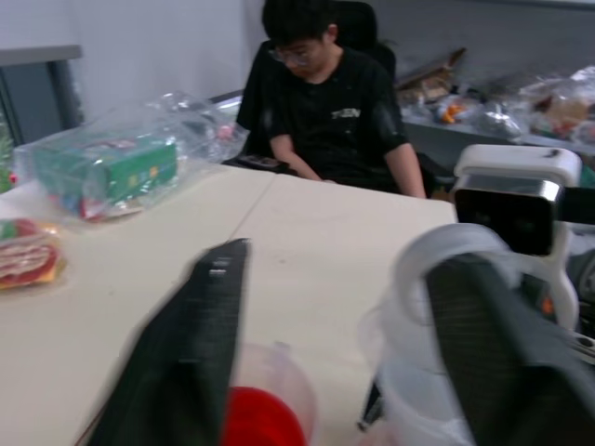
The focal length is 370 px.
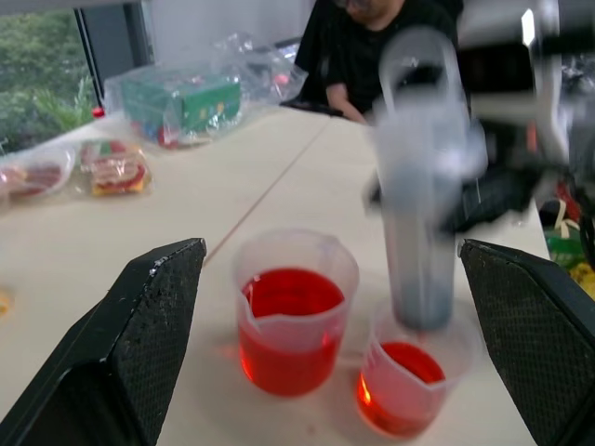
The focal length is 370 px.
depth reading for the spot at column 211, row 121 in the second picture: 63.6 centimetres
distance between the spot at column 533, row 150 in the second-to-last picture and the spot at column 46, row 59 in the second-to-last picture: 99.6 centimetres
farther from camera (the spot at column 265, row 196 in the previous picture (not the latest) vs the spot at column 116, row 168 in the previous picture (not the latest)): The spot at column 265, row 196 in the previous picture (not the latest)
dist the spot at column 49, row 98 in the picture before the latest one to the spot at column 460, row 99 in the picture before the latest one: 142.4 centimetres
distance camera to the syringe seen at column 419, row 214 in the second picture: 15.5 centimetres
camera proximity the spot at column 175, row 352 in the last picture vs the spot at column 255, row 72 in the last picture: The spot at column 175, row 352 in the last picture
